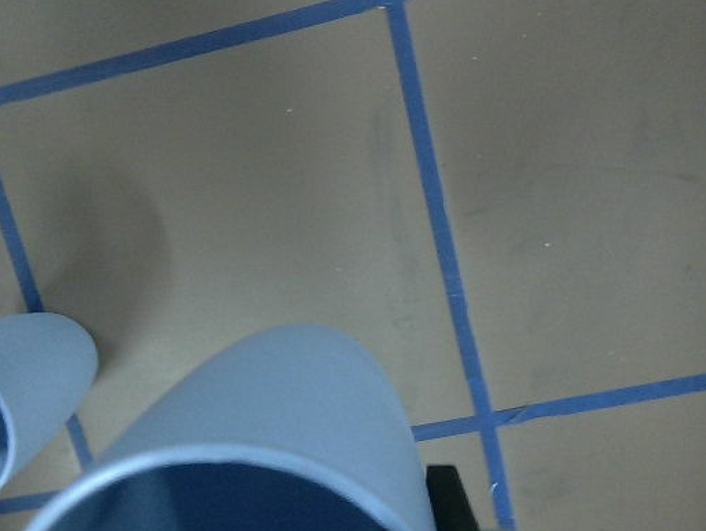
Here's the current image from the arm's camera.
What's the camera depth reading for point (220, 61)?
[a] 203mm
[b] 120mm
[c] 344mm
c
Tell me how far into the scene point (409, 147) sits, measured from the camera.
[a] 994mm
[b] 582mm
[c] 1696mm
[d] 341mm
d
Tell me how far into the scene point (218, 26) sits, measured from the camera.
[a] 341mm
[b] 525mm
a
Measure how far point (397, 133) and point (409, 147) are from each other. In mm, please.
10mm
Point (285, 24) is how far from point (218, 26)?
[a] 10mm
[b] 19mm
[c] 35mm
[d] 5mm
c
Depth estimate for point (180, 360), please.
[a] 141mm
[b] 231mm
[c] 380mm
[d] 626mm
c
